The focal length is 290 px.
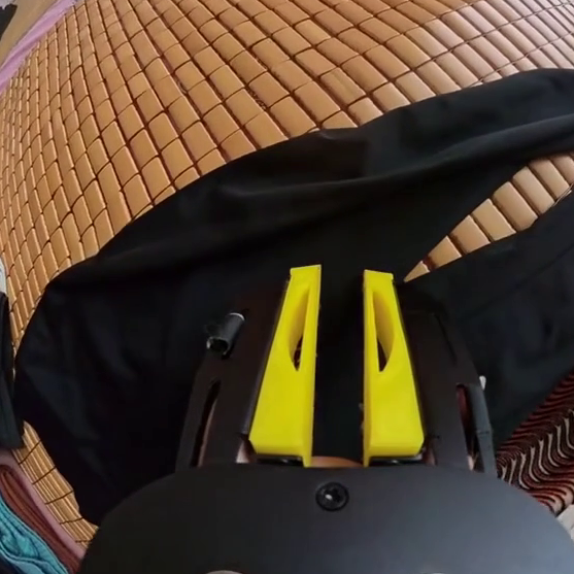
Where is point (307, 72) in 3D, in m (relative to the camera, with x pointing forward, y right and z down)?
(0.181, 0.009, -0.159)

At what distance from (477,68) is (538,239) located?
140 millimetres

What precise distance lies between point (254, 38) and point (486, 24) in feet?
0.67

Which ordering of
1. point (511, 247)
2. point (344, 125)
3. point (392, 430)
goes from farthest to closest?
point (344, 125) → point (511, 247) → point (392, 430)

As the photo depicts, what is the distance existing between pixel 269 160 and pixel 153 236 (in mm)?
97

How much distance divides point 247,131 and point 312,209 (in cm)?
7.9

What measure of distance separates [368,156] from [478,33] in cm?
16.4

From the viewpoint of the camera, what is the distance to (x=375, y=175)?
0.521 feet

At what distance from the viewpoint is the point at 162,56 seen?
212mm

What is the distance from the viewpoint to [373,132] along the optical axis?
0.16 meters

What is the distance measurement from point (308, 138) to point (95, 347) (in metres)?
0.23

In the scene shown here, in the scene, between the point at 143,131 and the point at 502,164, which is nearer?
the point at 502,164

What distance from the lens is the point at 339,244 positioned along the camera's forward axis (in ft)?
0.57

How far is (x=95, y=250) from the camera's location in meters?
0.22

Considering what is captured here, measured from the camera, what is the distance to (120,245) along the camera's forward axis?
205mm

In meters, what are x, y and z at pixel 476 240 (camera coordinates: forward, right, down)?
(0.152, 0.116, -0.028)

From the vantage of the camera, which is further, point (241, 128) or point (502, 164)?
point (241, 128)

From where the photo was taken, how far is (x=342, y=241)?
0.564 ft

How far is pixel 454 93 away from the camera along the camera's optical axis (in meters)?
0.15

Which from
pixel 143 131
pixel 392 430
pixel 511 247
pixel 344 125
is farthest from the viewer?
pixel 143 131

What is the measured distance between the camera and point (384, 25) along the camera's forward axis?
0.17 metres

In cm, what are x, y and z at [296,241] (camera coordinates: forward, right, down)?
(17.8, 0.5, -2.8)

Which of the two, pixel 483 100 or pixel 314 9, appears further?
pixel 314 9
